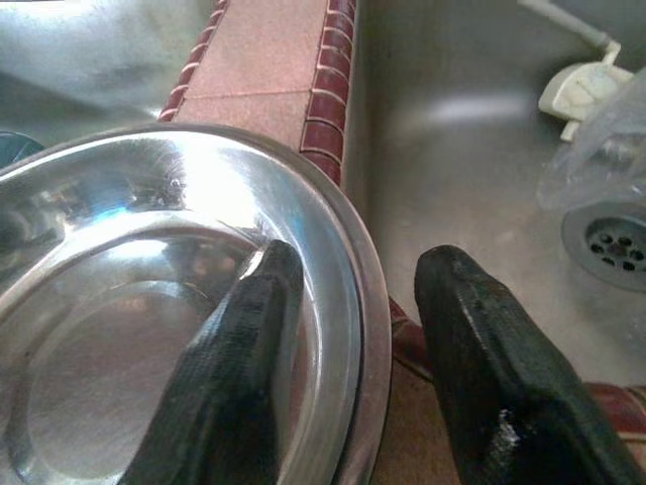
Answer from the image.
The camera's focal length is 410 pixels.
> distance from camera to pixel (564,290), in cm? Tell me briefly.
Somewhere near 29.2 cm.
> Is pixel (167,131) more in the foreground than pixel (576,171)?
Yes
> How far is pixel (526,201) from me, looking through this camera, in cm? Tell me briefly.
Maybe 33.3 cm.
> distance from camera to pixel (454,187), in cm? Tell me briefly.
About 35.6 cm from the camera.
